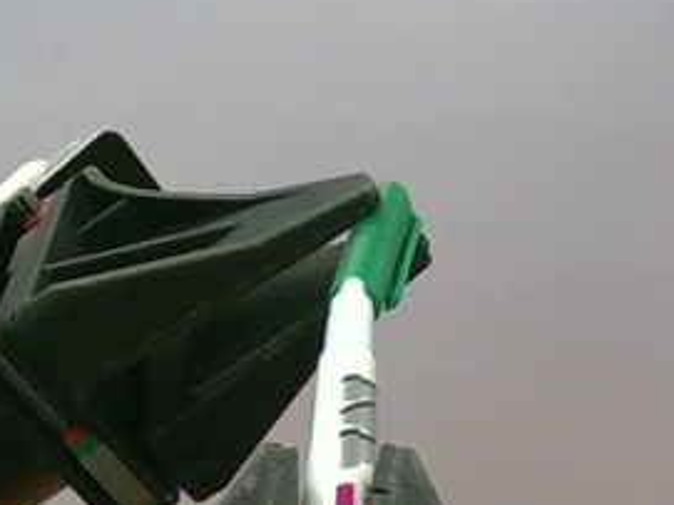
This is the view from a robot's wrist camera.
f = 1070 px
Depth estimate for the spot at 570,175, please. 78.3 cm
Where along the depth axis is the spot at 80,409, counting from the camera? 23.5 cm
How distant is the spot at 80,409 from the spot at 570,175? 60.0 cm
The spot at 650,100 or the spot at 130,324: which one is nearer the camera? the spot at 130,324
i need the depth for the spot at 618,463 82.3 cm
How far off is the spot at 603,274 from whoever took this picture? 80.1 cm
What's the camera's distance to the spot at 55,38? 68.1 cm
